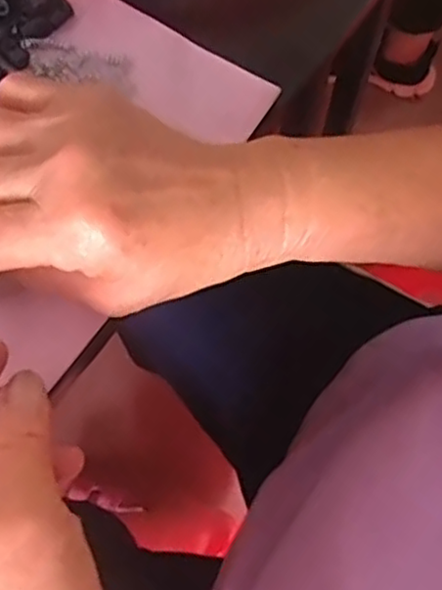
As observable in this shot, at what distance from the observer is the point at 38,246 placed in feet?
0.79

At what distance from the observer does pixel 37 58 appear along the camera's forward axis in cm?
34.2

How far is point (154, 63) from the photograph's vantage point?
1.117 ft

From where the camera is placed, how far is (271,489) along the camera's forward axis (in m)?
0.41

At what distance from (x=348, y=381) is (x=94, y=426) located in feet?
1.96

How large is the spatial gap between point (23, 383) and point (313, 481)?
0.591ft

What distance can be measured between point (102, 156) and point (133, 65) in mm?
118

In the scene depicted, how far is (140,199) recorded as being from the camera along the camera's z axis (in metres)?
0.24

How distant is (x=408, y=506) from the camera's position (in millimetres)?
277

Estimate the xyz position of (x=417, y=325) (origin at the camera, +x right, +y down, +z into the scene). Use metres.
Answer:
(0.133, 0.020, 0.472)

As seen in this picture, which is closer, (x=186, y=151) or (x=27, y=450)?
(x=27, y=450)

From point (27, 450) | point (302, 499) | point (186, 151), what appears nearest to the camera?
point (27, 450)

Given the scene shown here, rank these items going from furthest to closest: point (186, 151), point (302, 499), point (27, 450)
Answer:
point (302, 499) > point (186, 151) > point (27, 450)

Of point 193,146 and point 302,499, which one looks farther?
point 302,499

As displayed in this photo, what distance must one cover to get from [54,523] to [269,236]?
0.13 m

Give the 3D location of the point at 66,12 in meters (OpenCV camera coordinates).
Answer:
(-0.080, -0.146, 0.349)

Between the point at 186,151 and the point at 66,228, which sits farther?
the point at 186,151

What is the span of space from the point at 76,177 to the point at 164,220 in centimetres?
3.5

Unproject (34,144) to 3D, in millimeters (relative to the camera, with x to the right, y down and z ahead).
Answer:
(-69, -56, 255)

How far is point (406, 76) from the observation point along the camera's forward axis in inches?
46.93

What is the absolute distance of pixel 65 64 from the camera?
339 millimetres

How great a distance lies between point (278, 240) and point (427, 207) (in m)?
0.07

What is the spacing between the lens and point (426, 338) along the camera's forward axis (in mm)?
451
